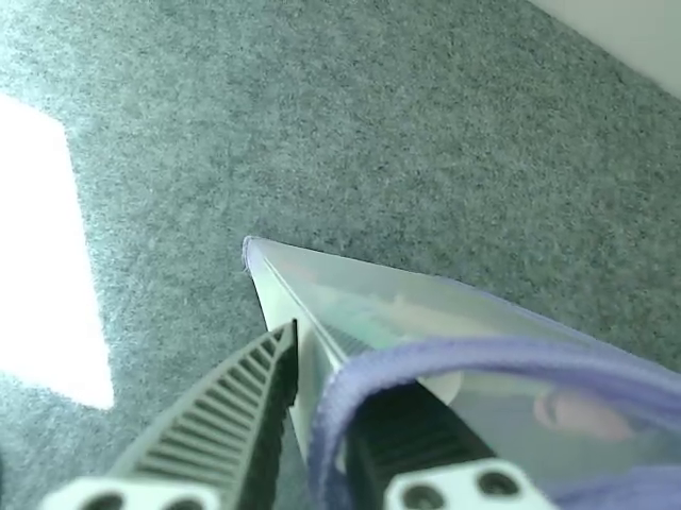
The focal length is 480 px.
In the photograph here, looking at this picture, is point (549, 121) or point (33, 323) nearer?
point (33, 323)

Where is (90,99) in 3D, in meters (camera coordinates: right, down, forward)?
(-0.155, -0.098, 0.301)

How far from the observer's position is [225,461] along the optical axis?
85 mm

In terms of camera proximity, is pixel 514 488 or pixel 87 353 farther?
pixel 87 353

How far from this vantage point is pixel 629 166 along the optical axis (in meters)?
0.421

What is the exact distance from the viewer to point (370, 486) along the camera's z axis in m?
0.082

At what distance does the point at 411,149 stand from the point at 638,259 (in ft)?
0.696

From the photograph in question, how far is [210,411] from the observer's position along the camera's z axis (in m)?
0.098

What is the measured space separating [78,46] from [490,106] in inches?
11.89

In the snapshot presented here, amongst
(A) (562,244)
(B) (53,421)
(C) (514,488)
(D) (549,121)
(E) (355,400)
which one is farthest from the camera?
(D) (549,121)

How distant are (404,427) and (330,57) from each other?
32.3 cm

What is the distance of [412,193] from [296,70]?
4.84 inches

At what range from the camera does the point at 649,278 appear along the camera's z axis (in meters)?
0.394

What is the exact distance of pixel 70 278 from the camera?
0.271 m

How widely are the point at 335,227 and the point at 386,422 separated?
0.771 feet

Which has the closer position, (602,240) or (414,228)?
(414,228)

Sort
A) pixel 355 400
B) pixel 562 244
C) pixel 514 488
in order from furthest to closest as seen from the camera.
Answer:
pixel 562 244
pixel 355 400
pixel 514 488

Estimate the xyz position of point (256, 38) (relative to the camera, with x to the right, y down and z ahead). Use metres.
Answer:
(-0.060, -0.156, 0.346)

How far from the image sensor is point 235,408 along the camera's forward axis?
9.9 cm

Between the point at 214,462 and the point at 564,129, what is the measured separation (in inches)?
16.33

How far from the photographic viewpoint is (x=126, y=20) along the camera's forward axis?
32.2 cm

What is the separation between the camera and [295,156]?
13.04 inches

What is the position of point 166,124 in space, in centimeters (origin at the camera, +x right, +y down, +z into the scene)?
(-11.2, -8.4, 31.1)
